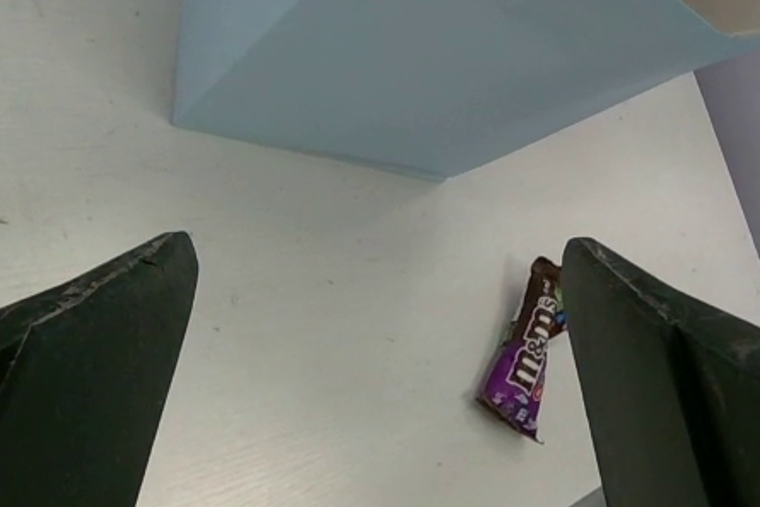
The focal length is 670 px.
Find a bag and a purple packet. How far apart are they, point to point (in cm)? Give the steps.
Bag: pixel (405, 5), depth ≈ 28.4 cm
Purple packet: pixel (511, 390), depth ≈ 46.5 cm
Gap in the image plane ≈ 23.4 cm
Depth gap = 46.5 - 28.4 = 18.1 cm
Straight-line distance = sqrt(gap in the image plane^2 + depth gap^2) = sqrt(23.4^2 + 18.1^2) = 29.6 cm
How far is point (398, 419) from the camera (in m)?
0.43
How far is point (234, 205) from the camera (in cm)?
40.6
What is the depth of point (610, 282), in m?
0.12
